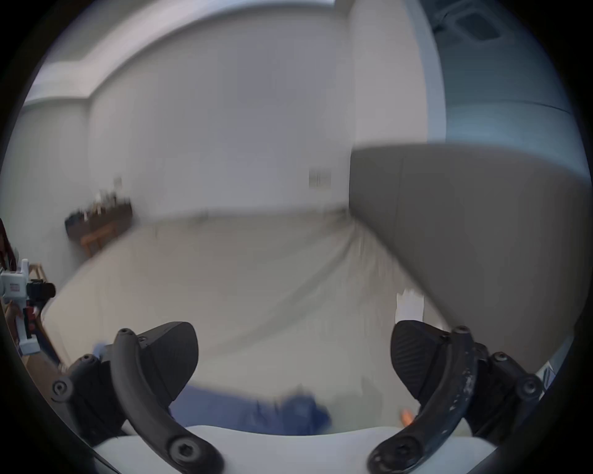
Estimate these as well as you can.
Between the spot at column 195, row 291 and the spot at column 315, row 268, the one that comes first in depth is the spot at column 195, row 291.
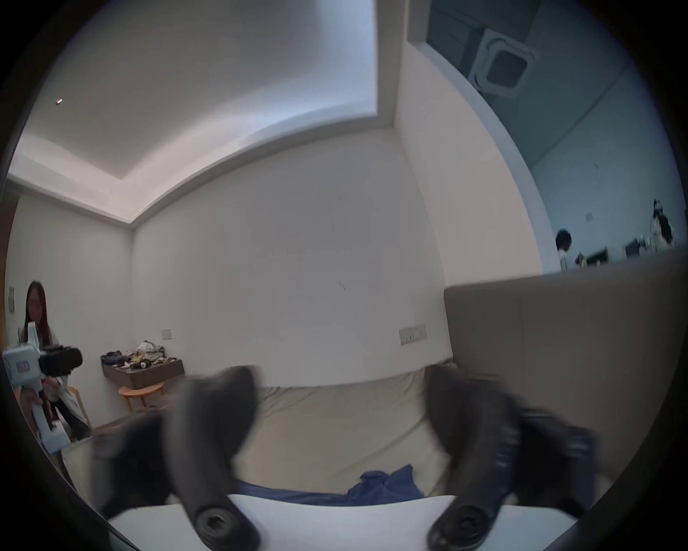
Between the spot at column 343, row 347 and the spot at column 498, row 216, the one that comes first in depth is the spot at column 498, row 216.
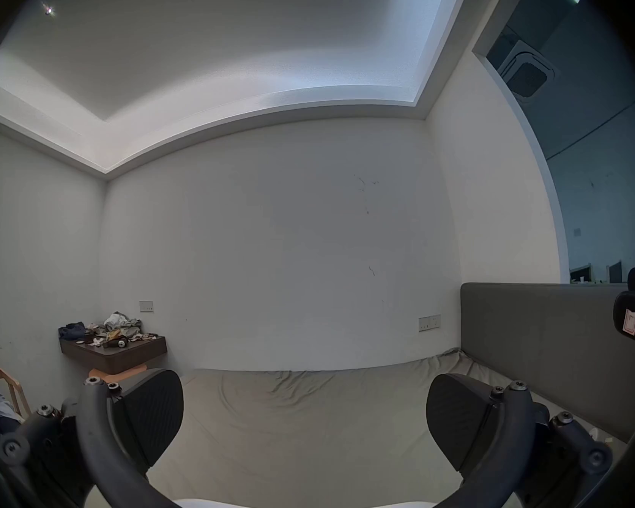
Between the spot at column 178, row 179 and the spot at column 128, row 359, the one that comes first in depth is the spot at column 128, row 359.
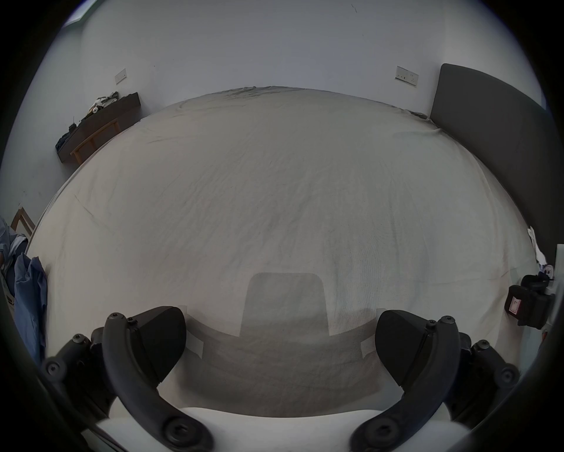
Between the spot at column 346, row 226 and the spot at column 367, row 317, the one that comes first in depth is the spot at column 367, row 317.
